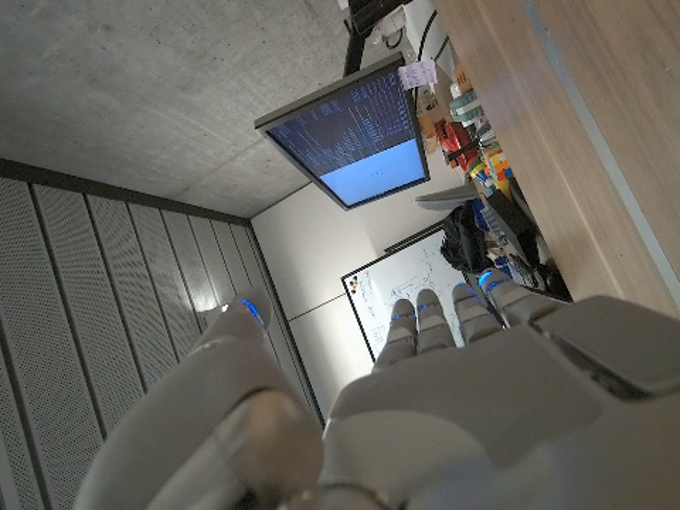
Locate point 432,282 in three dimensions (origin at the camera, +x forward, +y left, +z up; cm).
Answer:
(197.7, -60.9, -16.7)

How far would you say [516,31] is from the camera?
0.330m

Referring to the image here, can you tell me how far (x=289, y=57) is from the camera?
4.749 feet

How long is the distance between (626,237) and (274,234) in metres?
2.544

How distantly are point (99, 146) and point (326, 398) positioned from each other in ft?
6.486

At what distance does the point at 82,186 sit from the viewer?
63.64 inches

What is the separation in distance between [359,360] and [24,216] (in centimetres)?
191.5

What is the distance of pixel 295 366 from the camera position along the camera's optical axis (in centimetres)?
242.5

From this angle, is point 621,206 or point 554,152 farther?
point 554,152

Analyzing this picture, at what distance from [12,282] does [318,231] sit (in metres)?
1.674

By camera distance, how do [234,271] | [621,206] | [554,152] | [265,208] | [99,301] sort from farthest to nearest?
[265,208] → [234,271] → [99,301] → [554,152] → [621,206]

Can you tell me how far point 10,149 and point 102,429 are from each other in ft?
3.443

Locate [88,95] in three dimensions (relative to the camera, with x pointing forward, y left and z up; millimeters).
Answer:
(1265, 907, 530)

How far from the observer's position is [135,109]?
1.397 meters

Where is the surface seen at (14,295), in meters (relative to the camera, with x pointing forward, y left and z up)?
(1.205, 1.126, -0.134)

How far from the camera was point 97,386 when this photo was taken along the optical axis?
4.225 ft

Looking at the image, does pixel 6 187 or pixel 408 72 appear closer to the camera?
pixel 408 72

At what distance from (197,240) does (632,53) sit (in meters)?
2.229

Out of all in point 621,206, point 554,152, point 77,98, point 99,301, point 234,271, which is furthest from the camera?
point 234,271

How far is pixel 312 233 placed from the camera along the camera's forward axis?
2562 millimetres

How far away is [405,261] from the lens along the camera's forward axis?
2.045 meters

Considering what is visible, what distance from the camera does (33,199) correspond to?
140.3 centimetres

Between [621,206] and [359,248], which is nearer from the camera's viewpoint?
[621,206]
